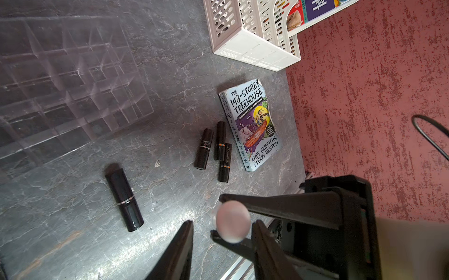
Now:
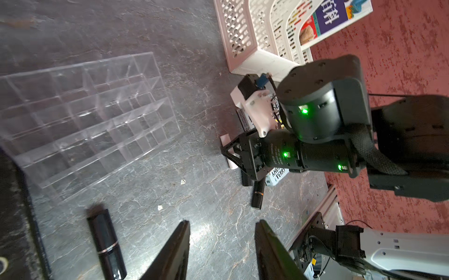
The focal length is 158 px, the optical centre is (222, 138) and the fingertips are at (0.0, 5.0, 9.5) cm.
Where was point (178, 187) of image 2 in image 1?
[152, 170]
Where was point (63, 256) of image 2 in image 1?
[14, 240]
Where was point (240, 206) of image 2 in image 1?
[218, 190]
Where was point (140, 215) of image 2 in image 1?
[108, 197]
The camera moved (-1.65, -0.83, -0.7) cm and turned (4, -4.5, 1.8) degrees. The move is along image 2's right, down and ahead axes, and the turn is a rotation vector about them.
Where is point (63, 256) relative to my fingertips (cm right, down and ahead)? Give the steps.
Match in image 1: (14, 240)
Lens distortion: small
Without the rotation = (14, 240) rotated by (-4, 4.5, -1.8) degrees = (39, 252)
Shift in x = 39 - 63 = -24 px
Pixels from centre = 39 - 222 = -183 px
Depth = (focal length * move right - pixels from centre * move ahead) / shift = (158 * (-1.65) - (-183) * (-0.7)) / (-24) = (-260.7 - 128.1) / (-24) = -388.8 / (-24) = 16.2 cm
Right of the camera ~ -16.4 cm
Down from the camera ~ 11.4 cm
Offset = (right, down, depth) - fingertips = (-16.4, 11.4, 16.2) - (0.0, 5.0, 9.5) = (-16.4, 6.4, 6.7) cm
Between the fingers? no
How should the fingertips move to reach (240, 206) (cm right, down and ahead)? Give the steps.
Match in image 1: (218, 190)
Lens distortion: small
Without the rotation = (218, 190) rotated by (-4, 4.5, -1.8) degrees = (232, 203)
Shift in x = 232 - 240 = -8 px, too small to triangulate
Depth ~ 33.0 cm
Right of the camera ~ 3.7 cm
Down from the camera ~ 13.2 cm
Offset = (right, down, depth) - fingertips = (3.7, 13.2, 33.0) - (0.0, 5.0, 9.5) = (3.7, 8.2, 23.5) cm
Between the fingers? no
